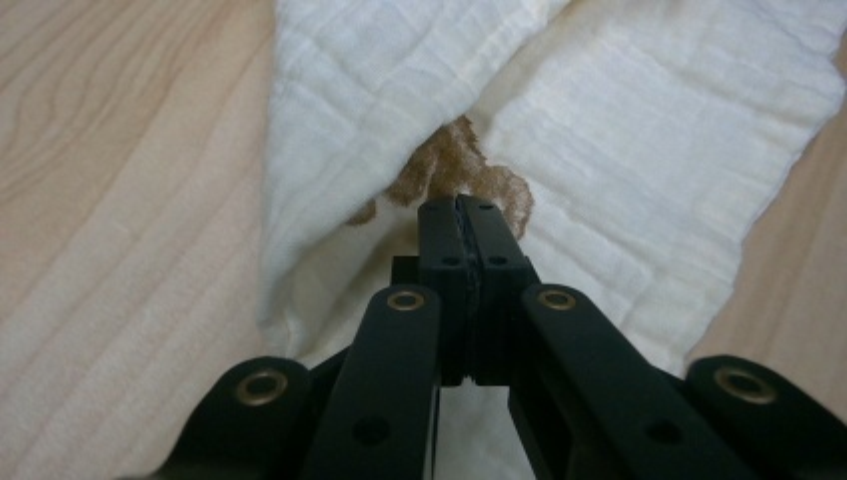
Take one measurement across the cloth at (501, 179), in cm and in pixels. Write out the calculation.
Real size ≈ 15.1 cm
Edge pixels: (266, 173), (777, 187)
Apparent size = √((777 - 266)² + (187 - 173)²) = 511 px
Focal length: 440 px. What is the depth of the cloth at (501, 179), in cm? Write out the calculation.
Distance = focal length · real size / apparent size = 440 · 15.1 / 511 = 13.0 cm
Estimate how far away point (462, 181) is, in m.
0.108
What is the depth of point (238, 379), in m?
0.061
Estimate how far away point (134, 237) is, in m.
0.106
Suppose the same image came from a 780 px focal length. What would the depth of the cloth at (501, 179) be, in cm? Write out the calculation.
Distance = focal length · real size / apparent size = 780 · 15.1 / 511 = 23.0 cm
